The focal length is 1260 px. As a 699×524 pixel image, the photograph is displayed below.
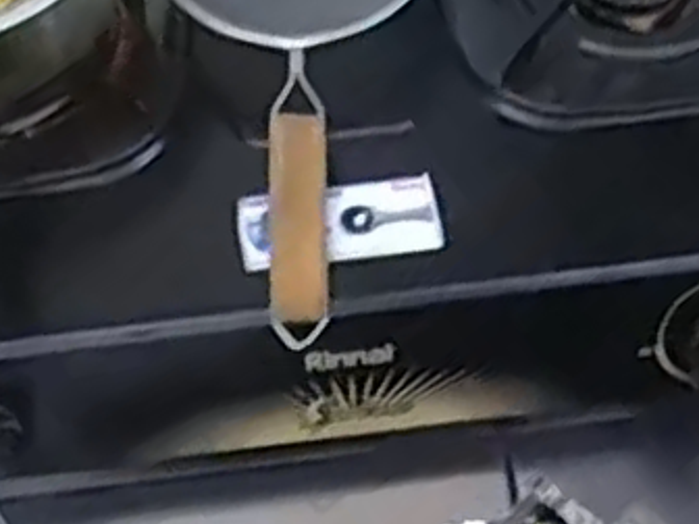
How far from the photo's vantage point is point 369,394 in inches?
23.78

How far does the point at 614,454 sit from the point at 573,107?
19.0 centimetres

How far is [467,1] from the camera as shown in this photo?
0.678 m

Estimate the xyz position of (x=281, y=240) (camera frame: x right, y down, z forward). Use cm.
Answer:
(-3.1, -1.0, 57.9)

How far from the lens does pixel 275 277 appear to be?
57.8 centimetres

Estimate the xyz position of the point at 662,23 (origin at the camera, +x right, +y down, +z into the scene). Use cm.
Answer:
(16.9, -12.9, 68.3)

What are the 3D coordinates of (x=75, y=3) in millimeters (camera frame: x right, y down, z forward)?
(-129, -122, 589)

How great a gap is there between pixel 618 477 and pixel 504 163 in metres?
0.181

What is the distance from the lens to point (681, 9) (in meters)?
0.681

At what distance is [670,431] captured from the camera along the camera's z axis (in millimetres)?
663

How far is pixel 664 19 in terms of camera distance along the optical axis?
0.681 meters

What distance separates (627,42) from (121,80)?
29.2cm

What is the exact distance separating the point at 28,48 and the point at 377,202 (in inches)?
6.99

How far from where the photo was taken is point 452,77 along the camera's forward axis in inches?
25.42

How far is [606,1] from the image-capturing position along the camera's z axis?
688 mm

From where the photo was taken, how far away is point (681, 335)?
60.7 centimetres

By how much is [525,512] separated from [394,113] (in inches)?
8.32

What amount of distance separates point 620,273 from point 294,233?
0.155m
